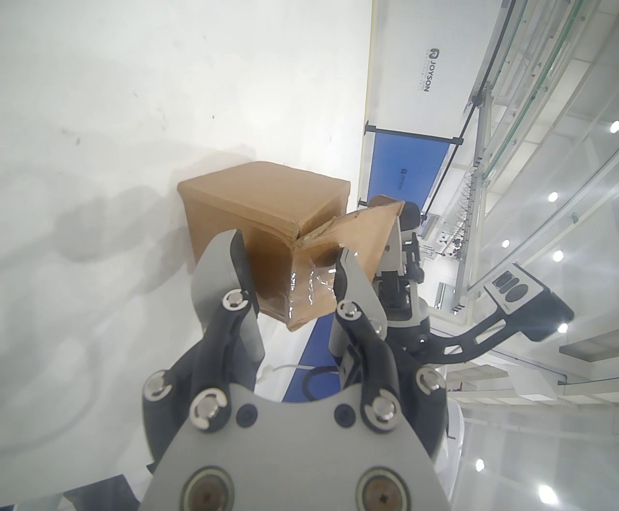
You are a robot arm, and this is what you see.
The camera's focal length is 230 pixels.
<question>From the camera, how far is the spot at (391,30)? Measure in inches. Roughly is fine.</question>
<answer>around 86 in</answer>
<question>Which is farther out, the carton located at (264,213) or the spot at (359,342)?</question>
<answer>the carton located at (264,213)</answer>
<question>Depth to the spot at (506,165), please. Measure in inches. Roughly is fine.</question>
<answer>around 180 in</answer>
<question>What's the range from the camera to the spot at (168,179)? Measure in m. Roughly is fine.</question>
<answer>around 0.12 m</answer>
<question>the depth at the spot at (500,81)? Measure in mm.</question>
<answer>around 3688 mm</answer>
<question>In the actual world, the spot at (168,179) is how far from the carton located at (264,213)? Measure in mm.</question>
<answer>around 60 mm</answer>
